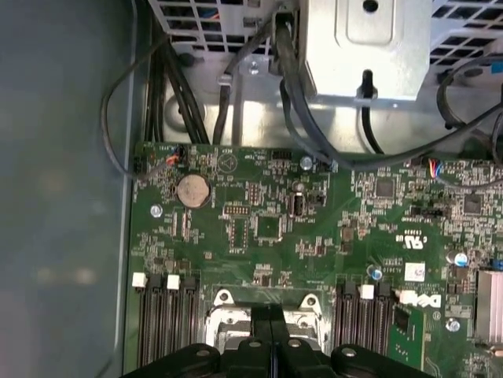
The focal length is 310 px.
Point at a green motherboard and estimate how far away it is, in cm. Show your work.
Position in the image: (388, 248)
Edge pixels: (129, 257), (497, 264)
Apparent span = sqrt((497 - 129)**2 + (264 - 257)**2) = 368 px
Real span ~ 23.5 cm
Distance from the camera = focal length * real span / apparent span = 310 * 23.5 / 368 = 19.8 cm
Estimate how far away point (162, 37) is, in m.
0.186
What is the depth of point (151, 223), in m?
0.200
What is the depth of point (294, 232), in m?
0.200
